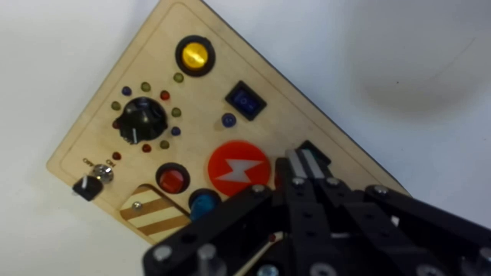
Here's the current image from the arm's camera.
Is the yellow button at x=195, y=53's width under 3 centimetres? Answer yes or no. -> yes
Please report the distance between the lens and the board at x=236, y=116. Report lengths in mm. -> 167 millimetres
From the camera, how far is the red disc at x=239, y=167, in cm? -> 17.6 centimetres
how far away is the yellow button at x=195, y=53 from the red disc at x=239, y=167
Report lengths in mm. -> 72 millimetres
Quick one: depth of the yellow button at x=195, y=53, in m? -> 0.155 metres
